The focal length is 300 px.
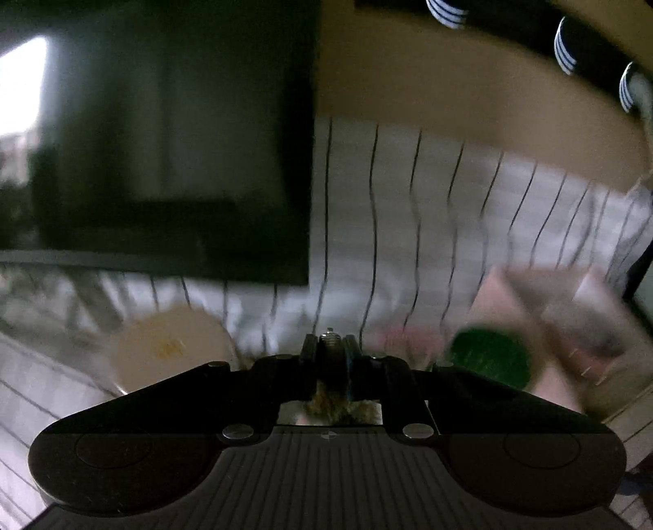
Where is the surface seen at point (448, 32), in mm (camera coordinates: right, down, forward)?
(116, -234, 210)

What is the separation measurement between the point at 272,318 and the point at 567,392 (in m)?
0.26

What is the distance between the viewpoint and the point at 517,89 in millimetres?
237

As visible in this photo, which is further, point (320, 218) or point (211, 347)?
point (320, 218)

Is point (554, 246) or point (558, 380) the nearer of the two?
point (558, 380)

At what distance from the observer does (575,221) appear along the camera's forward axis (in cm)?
30.7

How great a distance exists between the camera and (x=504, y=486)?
0.04 meters

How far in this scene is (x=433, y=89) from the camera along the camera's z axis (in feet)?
0.82

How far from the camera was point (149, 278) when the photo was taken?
275 mm

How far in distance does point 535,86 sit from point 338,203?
268mm

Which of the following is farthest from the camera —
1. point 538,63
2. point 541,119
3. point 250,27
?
point 541,119

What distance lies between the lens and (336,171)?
11.87 inches

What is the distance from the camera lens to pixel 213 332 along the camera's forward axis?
0.16 meters

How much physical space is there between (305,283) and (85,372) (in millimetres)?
196

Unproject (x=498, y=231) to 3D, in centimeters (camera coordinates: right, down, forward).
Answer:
(20.3, -4.9, 32.4)

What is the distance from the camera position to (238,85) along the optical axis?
0.14 m

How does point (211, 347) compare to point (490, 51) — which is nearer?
point (211, 347)

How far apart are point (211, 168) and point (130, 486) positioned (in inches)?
6.60

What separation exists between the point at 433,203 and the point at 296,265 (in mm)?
186

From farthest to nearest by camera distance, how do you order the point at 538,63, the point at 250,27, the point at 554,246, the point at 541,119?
the point at 554,246 → the point at 541,119 → the point at 538,63 → the point at 250,27

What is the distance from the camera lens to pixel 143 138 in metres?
0.15

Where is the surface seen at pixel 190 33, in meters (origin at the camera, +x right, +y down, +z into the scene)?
(-0.078, -0.133, 0.116)

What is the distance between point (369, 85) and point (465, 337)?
24.0cm
